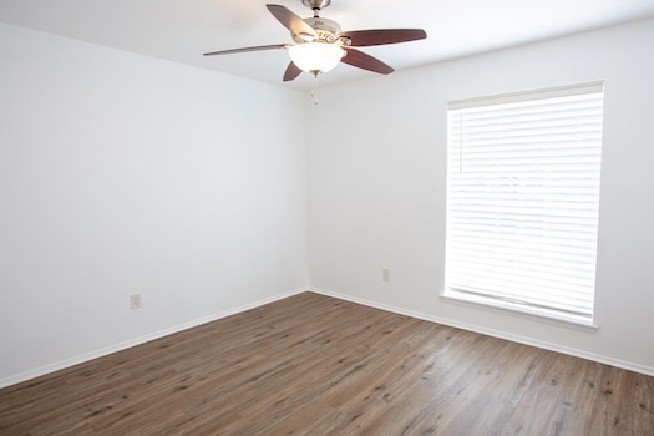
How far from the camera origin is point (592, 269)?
288 centimetres

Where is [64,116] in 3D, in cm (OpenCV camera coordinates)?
(-193, -75, 284)

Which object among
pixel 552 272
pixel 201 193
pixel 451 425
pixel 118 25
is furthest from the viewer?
pixel 201 193

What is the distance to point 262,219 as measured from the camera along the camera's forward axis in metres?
4.27

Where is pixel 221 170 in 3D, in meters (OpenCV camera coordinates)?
(-1.05, -0.48, 3.85)

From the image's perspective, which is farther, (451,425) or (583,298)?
(583,298)

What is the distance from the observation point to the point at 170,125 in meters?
3.43

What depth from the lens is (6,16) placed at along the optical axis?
8.07 feet

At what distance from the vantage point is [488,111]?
10.8 feet

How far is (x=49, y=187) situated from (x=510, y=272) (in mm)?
3667

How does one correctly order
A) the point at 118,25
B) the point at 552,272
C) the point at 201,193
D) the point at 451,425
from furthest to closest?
the point at 201,193, the point at 552,272, the point at 118,25, the point at 451,425

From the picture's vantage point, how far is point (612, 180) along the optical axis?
2.70 meters

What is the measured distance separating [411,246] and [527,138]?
1426mm

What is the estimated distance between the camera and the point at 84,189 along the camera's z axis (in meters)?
2.96

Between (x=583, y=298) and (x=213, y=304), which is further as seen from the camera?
(x=213, y=304)

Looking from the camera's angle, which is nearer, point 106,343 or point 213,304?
point 106,343

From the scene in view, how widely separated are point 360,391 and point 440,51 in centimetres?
269

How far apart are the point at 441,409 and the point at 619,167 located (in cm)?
206

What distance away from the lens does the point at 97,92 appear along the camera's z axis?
9.82 ft

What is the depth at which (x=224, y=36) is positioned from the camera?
2.80 metres

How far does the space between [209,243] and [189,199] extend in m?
0.47

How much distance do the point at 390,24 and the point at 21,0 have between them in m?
2.24

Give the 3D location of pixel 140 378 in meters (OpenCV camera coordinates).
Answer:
(-1.32, 1.13, 2.76)
